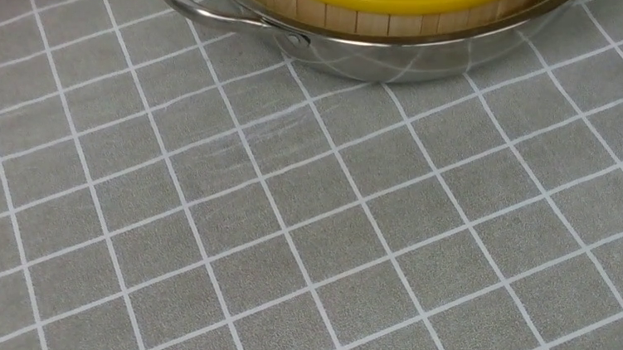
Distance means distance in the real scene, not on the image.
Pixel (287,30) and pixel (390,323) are 166 mm apart.
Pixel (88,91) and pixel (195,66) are 70 mm apart.
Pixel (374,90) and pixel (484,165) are 84 mm apart.
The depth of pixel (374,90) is 470 mm.
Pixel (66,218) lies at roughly 430 mm from the camera.
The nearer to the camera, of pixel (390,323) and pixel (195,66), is pixel (390,323).
